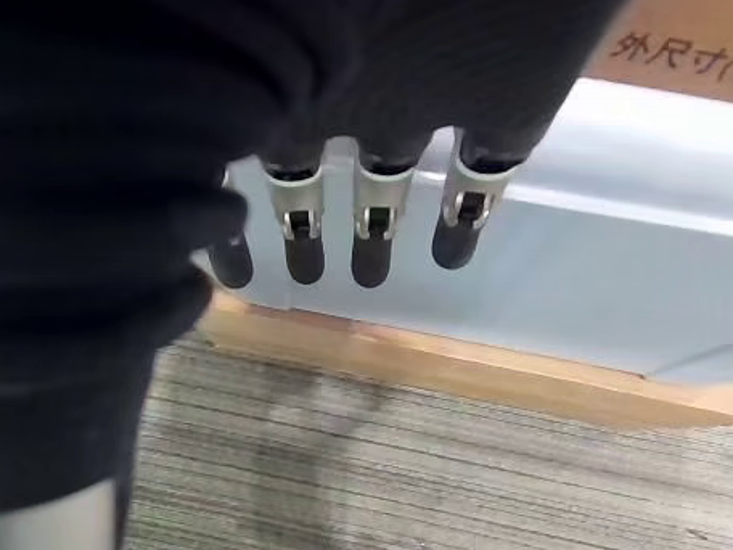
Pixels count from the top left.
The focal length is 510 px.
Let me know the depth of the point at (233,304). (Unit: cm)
The point at (233,304) sits about 41.8 centimetres away.

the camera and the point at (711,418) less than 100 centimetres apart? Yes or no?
Yes.

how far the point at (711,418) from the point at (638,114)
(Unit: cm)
The distance is about 34.8 centimetres.

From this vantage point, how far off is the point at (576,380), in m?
It's 0.413 metres away.

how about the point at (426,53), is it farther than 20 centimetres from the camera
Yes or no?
No.

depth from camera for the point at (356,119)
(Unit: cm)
Its depth is about 11.9 centimetres.

